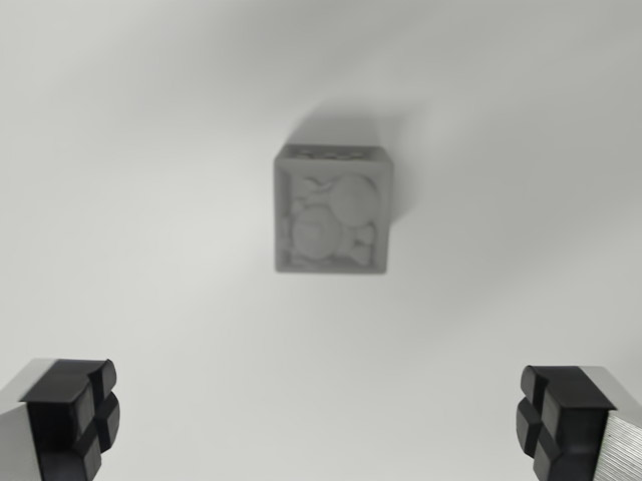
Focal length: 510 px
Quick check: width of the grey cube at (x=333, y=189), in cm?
Close to 5.3 cm.
